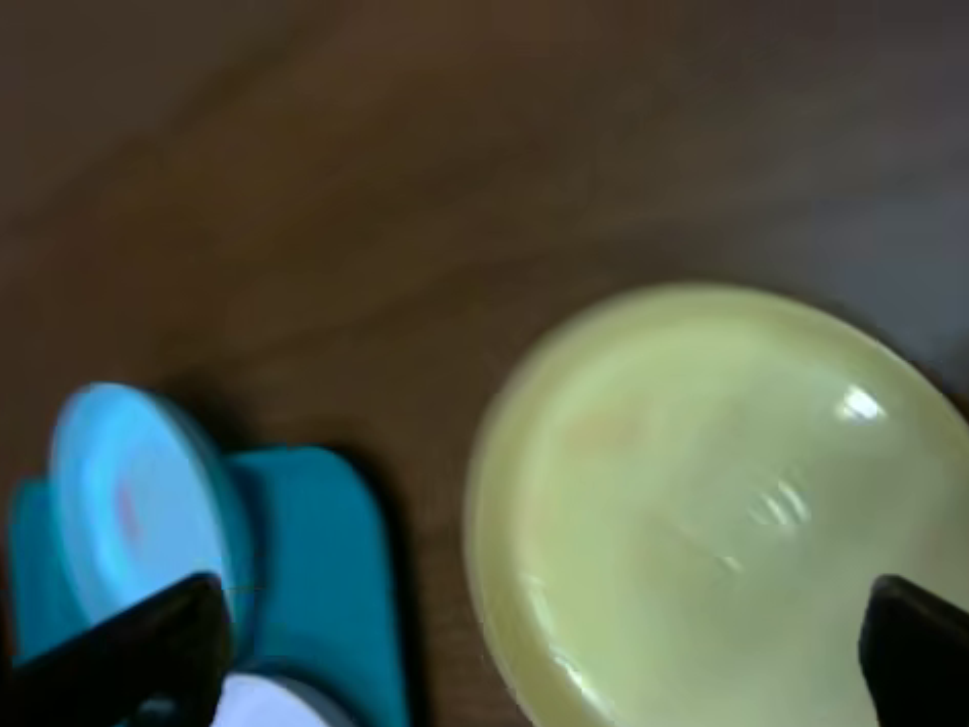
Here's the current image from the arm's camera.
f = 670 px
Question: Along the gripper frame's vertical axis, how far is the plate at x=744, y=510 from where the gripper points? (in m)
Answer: 0.064 m down

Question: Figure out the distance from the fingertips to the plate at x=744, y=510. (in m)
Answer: 0.142 m

